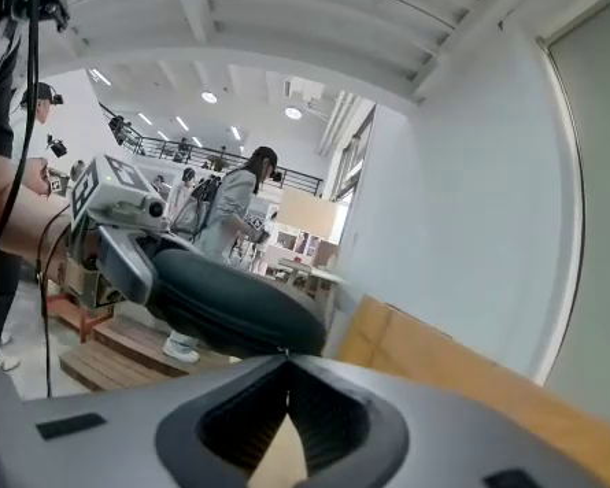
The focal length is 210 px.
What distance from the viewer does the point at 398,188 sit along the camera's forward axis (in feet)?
5.409

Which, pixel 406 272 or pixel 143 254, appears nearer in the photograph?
pixel 143 254

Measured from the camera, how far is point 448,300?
80.6cm

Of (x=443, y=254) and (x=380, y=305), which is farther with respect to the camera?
(x=380, y=305)

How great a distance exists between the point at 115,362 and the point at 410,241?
2.088m

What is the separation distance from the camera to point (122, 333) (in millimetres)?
1111

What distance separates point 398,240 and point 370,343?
725 mm

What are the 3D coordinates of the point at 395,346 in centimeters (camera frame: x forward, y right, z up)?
(96.1, 47.5, -52.1)

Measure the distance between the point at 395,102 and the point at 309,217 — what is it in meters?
2.165

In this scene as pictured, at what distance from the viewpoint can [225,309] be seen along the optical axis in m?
0.117

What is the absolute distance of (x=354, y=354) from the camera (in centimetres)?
126.9

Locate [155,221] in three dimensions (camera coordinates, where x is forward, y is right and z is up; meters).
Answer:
(0.200, -0.169, 0.027)

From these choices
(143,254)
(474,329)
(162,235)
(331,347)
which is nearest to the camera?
(143,254)

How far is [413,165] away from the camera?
1484mm

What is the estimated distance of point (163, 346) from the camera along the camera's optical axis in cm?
119.1

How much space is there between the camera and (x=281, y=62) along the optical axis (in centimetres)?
136.4

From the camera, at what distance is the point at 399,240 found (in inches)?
55.05

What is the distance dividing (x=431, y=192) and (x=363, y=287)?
89.7cm

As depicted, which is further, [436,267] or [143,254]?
[436,267]

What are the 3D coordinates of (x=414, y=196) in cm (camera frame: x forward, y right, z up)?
(135.9, 76.8, 33.4)

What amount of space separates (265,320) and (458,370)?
846 millimetres

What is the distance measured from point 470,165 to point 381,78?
1144 mm

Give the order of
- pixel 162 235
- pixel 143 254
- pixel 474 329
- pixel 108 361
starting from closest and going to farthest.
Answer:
pixel 143 254 → pixel 162 235 → pixel 474 329 → pixel 108 361
